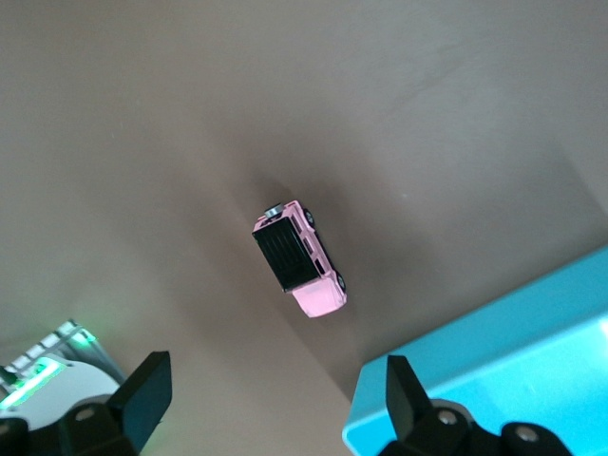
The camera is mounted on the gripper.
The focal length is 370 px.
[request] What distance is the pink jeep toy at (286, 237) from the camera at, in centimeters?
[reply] 35.0 cm
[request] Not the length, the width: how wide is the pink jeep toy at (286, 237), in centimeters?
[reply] 5.7 cm
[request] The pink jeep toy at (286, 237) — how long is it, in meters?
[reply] 0.122 m
